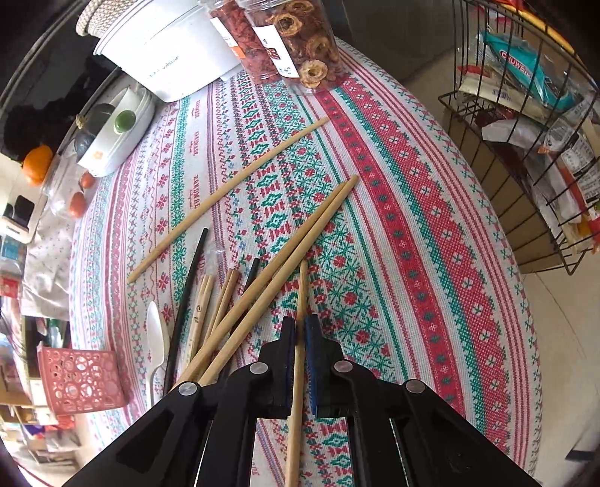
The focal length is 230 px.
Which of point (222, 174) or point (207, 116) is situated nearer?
point (222, 174)

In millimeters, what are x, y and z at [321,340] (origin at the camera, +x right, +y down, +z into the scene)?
(9, 34, 98)

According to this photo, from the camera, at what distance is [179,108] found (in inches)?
9.77

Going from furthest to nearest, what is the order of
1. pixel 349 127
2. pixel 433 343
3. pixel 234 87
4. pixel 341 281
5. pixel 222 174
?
pixel 234 87
pixel 222 174
pixel 349 127
pixel 341 281
pixel 433 343

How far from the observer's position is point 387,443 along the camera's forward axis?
0.04 metres

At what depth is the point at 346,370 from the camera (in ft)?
0.26

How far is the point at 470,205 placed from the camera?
108mm

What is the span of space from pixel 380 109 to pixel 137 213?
0.27 meters

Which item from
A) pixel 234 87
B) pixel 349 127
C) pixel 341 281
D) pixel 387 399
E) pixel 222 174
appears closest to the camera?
pixel 387 399

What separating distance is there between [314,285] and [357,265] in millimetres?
27

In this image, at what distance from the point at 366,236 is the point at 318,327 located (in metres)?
0.06

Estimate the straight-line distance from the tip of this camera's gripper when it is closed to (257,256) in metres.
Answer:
0.06

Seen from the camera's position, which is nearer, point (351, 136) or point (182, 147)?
point (351, 136)

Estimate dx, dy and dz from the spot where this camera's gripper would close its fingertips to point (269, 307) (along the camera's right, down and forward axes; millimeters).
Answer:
(-20, -10, 9)

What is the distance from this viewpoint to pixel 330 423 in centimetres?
11.0

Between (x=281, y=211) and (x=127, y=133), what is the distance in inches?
11.67

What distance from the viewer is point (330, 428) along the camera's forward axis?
0.11 m

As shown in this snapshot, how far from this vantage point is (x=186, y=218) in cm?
17.6

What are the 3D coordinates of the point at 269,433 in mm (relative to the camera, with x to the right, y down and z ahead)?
(-21, 110, 119)

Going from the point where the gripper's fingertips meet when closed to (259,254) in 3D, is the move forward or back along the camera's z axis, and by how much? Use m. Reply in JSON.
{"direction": "forward", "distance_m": 0.020}

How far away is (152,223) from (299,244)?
167 mm

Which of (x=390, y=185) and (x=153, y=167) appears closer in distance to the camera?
(x=390, y=185)

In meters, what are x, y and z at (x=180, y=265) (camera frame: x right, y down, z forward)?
(-0.100, 0.001, 0.172)

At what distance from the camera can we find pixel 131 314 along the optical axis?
18.7cm

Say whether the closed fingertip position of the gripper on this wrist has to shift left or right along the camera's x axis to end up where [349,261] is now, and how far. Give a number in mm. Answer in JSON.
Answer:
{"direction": "right", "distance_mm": 26}

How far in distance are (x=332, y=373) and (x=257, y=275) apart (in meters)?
0.09

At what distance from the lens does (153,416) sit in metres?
0.05
